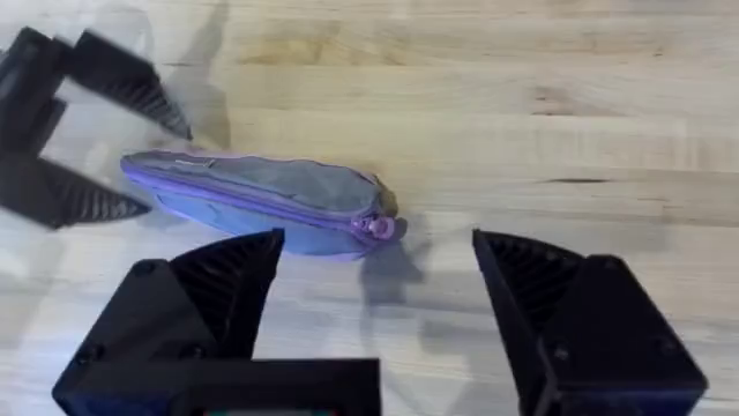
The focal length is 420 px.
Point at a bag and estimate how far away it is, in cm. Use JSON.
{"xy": [249, 194], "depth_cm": 31.6}
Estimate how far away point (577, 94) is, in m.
0.38
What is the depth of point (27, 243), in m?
0.44
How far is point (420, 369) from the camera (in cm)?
37.3
